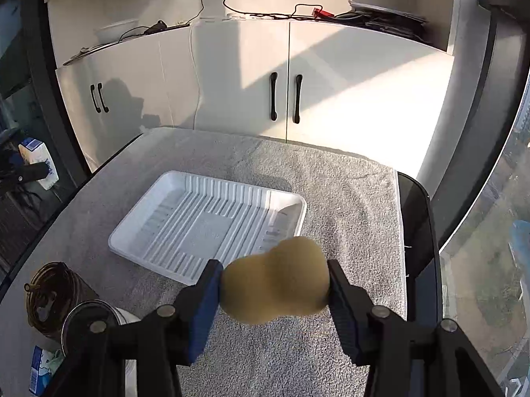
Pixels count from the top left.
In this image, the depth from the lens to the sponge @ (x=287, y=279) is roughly 0.097 m.
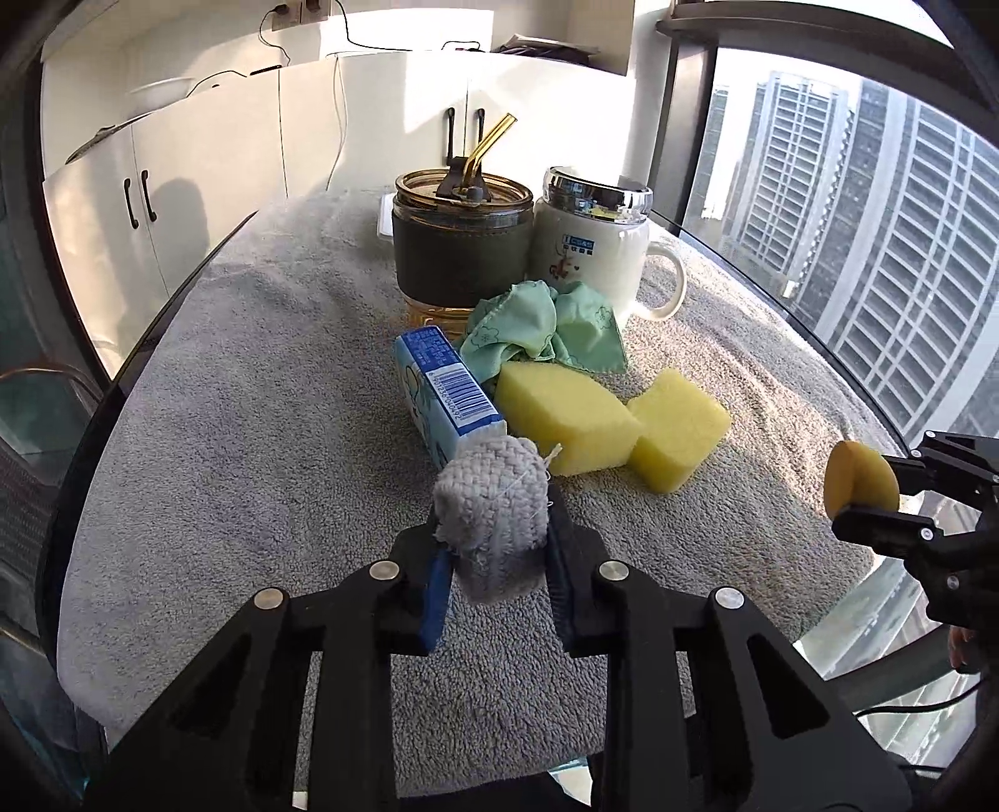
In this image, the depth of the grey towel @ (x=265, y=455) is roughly 0.187 m.
